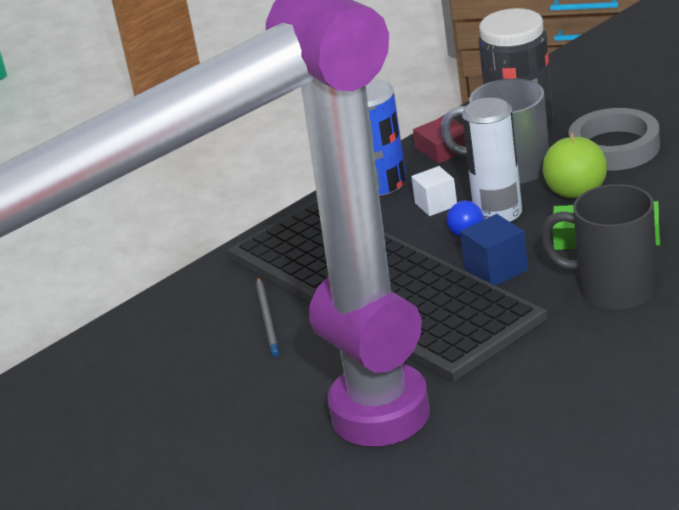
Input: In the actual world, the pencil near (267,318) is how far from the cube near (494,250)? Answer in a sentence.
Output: I'd say 0.24 m.
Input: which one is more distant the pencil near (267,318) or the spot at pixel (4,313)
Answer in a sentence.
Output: The spot at pixel (4,313) is further away.
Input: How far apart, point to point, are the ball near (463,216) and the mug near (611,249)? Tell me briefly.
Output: ~0.21 m
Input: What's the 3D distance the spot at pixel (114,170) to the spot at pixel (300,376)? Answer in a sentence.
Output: That's roughly 0.38 m.
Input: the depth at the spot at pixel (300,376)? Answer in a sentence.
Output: That's 1.66 m.
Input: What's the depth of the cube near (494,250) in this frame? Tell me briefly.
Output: 1.72 m or so.
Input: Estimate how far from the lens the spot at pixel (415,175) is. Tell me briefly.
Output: About 1.88 m.
